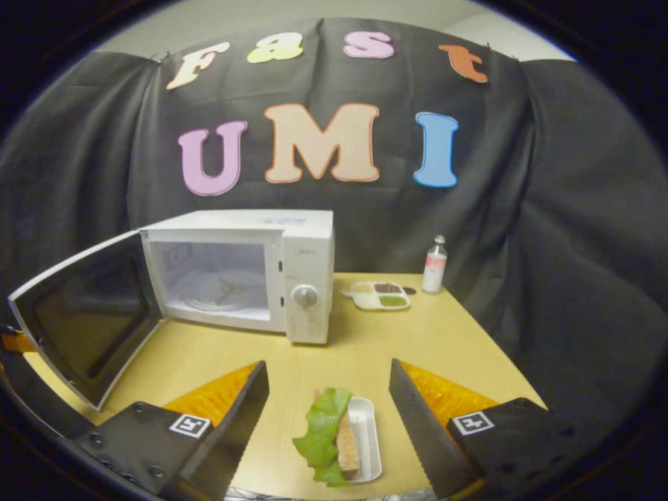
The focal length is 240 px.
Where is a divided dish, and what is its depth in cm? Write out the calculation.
Pixel: (381, 295)
Edge pixels: (349, 296), (408, 296)
Size in pixels = 408 - 349 = 59 px
True size ~ 17.6 cm
Depth = focal length * true size / size in pixels = 240 * 17.6 / 59 = 71.6 cm
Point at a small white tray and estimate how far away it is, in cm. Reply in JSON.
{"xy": [366, 438], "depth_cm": 24.3}
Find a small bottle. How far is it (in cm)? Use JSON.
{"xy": [436, 264], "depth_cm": 65.8}
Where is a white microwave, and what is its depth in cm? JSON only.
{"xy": [268, 272], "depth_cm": 43.1}
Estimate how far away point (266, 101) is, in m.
0.608
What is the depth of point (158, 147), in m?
0.615
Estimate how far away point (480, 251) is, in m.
0.764
